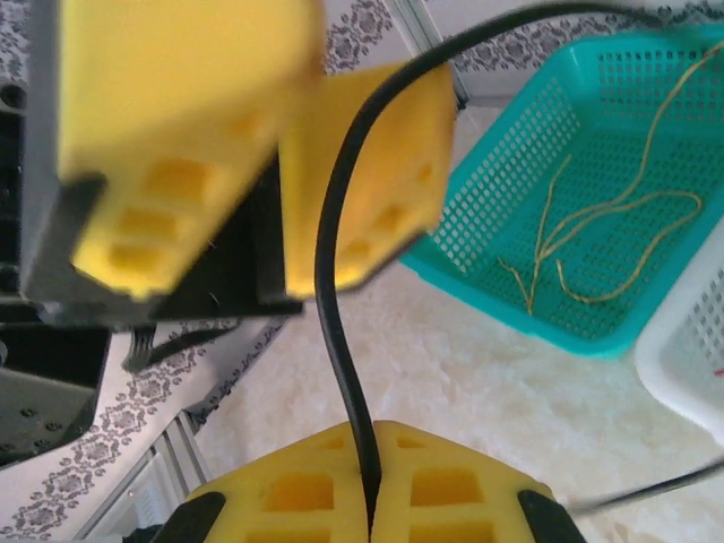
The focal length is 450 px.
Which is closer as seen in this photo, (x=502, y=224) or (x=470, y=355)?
(x=470, y=355)

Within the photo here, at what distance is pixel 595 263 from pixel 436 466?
458mm

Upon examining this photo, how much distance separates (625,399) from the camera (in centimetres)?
38.1

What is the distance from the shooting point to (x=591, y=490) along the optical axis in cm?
35.8

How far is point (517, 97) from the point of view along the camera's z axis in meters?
0.522

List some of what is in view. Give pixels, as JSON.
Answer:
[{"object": "yellow cable", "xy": [606, 208]}, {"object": "black cable", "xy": [327, 283]}]

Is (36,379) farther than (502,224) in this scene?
No

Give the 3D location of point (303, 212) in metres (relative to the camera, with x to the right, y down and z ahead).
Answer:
(-0.014, -0.015, 0.104)

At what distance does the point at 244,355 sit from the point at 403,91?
0.740m

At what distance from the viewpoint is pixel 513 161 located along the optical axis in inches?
21.05

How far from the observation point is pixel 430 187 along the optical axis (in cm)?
9.0

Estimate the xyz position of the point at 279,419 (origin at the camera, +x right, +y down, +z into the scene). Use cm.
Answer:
(-11.1, 19.3, 60.0)

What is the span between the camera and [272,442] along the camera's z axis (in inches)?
22.97

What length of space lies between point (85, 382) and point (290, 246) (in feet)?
0.482

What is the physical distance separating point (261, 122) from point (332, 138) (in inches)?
1.55

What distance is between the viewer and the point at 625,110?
1.727ft

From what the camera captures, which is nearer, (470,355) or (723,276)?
(723,276)

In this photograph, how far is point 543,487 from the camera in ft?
0.216
